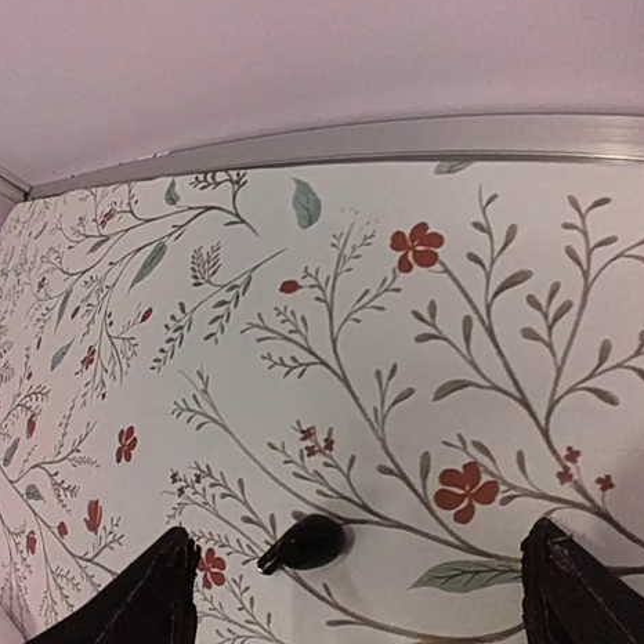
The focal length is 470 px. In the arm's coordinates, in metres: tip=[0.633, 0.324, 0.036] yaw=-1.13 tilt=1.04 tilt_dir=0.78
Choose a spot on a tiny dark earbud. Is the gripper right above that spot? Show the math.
Tiny dark earbud: pixel (315, 539)
Where the gripper would land: (401, 548)
Error right in the image ≈ -0.020 m
Error up in the image ≈ 0.003 m
Image right, in the arm's axes = (cos(yaw), sin(yaw)) = (cos(-1.13), sin(-1.13)) = (0.427, -0.904)
Image up, in the arm's axes = (-sin(yaw), cos(yaw)) = (0.904, 0.427)
Move = error right × image right + error up × image up = -0.020 × (0.427, -0.904) + 0.003 × (0.904, 0.427) = (-0.006, 0.019) m
New position = tip + move = (0.633, 0.324) + (-0.006, 0.019) = (0.627, 0.343) m
Distance to move = √((-0.006)² + 0.019²) = 0.01992 m
Lined up (within 0.02 m)? 0.01992 < 0.02, so yes
